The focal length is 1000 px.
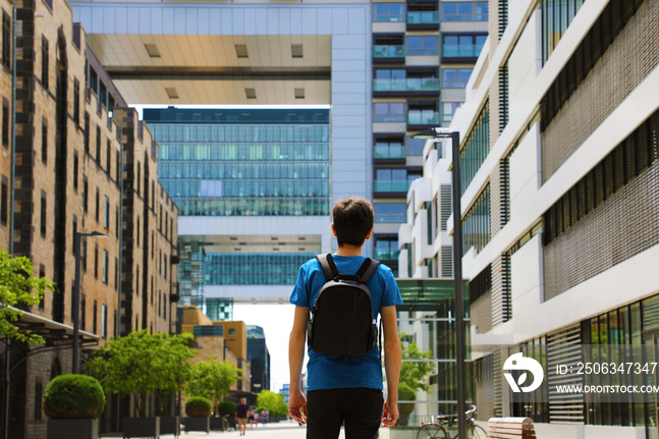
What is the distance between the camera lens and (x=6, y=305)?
22062mm

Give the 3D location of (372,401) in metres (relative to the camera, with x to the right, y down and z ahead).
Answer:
(0.19, 0.82, 4.47)

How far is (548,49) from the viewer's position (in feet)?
99.1

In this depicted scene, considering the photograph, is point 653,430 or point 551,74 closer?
point 653,430

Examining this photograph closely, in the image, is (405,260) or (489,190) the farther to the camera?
(405,260)

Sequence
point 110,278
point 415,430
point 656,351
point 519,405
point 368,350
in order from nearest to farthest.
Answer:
1. point 368,350
2. point 656,351
3. point 415,430
4. point 519,405
5. point 110,278

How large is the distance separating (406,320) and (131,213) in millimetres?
30063

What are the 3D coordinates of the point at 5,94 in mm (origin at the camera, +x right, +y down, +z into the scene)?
(-11755, -4547, 36057)

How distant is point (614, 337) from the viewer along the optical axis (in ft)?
77.5

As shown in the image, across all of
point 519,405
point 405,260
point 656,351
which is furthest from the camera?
point 405,260

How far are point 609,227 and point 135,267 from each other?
132 feet

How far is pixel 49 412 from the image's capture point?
2622cm

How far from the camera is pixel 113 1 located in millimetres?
78951

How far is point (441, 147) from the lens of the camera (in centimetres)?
5932

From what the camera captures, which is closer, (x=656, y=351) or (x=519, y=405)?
(x=656, y=351)

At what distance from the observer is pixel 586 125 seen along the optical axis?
2541cm

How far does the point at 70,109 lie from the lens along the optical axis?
43.7 metres

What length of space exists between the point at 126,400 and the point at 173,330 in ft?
55.9

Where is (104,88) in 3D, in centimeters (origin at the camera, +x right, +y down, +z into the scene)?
(-1307, -763, 5772)

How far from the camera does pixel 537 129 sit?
31064 mm

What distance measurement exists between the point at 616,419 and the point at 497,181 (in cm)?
1632

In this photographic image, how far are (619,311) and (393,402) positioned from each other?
19699 mm

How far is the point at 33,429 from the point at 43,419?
2070 mm
